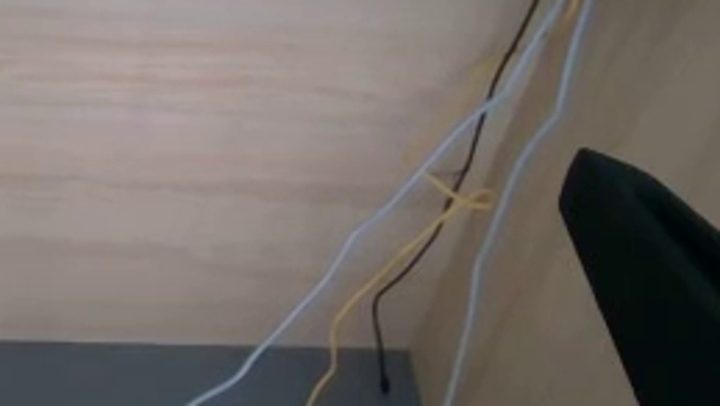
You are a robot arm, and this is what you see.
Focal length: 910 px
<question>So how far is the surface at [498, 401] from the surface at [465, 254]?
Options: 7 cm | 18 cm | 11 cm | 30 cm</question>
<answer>18 cm</answer>
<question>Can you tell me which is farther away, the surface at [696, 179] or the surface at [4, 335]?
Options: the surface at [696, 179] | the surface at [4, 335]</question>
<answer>the surface at [4, 335]</answer>
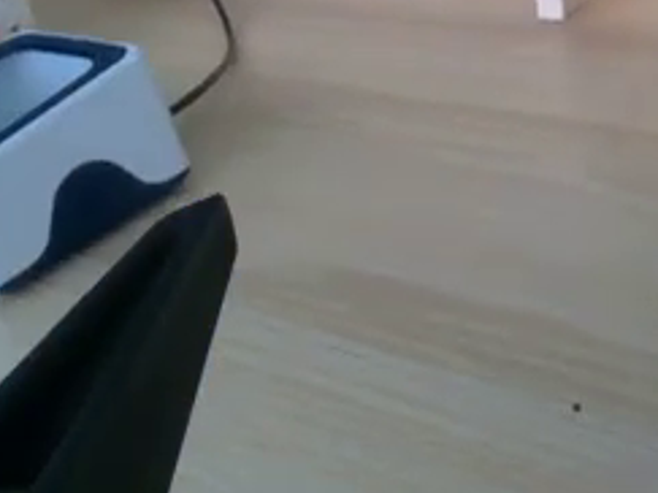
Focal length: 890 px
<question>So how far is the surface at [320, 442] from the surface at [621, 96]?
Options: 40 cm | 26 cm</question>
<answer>26 cm</answer>
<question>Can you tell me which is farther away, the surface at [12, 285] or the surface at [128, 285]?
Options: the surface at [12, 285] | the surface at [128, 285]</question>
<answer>the surface at [12, 285]</answer>
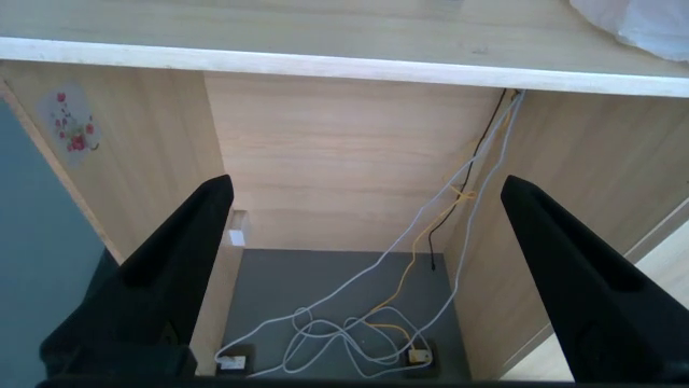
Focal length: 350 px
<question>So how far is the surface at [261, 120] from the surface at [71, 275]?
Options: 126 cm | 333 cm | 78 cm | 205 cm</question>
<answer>78 cm</answer>
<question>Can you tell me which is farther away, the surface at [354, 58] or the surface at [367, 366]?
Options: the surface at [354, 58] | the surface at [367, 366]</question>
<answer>the surface at [367, 366]</answer>
